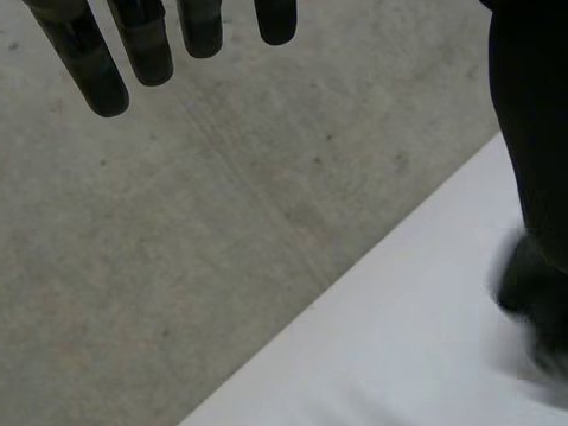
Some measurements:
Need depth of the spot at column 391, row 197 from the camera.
Looking through the camera, the spot at column 391, row 197 is about 27.6 inches away.

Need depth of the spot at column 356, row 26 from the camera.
Looking through the camera, the spot at column 356, row 26 is about 27.6 inches away.

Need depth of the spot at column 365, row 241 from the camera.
Looking through the camera, the spot at column 365, row 241 is about 26.9 inches away.

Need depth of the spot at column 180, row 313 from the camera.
Looking through the camera, the spot at column 180, row 313 is about 23.6 inches away.

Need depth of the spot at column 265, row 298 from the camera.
Looking through the camera, the spot at column 265, row 298 is about 25.0 inches away.

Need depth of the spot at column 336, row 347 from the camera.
Looking through the camera, the spot at column 336, row 347 is about 18.9 inches away.

